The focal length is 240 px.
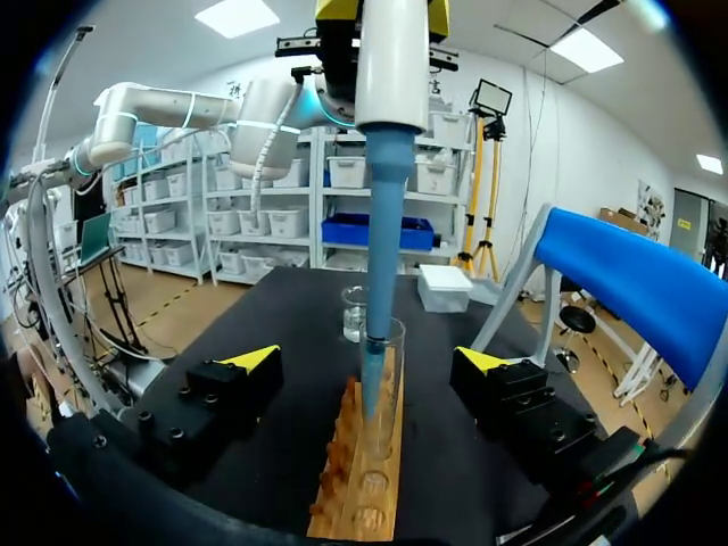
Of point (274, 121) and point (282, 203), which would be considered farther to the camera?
point (282, 203)

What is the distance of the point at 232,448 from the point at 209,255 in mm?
2402

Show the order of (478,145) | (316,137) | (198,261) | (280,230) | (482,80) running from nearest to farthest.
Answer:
(482,80) → (478,145) → (316,137) → (280,230) → (198,261)

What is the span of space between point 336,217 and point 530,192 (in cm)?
203.8

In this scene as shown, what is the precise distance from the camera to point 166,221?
87.96 inches

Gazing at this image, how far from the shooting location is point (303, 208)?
197.7 cm

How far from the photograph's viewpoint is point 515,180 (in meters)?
2.002

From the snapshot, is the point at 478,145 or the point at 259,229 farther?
the point at 259,229

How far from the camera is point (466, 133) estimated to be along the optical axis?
1.505 meters

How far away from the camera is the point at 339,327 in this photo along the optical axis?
44.9 centimetres

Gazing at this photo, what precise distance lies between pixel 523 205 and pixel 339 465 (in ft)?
8.661

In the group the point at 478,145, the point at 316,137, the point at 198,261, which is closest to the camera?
the point at 478,145

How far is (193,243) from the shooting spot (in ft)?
6.587

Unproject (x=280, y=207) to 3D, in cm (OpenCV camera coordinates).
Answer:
(-88.9, -58.5, 225.1)

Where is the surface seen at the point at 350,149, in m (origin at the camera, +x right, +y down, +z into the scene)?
(-0.167, -1.073, 2.034)

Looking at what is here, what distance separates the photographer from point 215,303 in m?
1.845

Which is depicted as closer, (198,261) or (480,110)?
(480,110)

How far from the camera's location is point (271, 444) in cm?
20.4

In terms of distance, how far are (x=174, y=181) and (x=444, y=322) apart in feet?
9.267

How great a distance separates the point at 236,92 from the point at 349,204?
2.002m

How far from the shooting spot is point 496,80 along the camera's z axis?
1669 millimetres

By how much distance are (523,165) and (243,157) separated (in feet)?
8.481

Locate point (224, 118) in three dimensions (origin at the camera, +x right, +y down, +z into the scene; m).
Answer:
(-0.383, -0.390, 0.463)
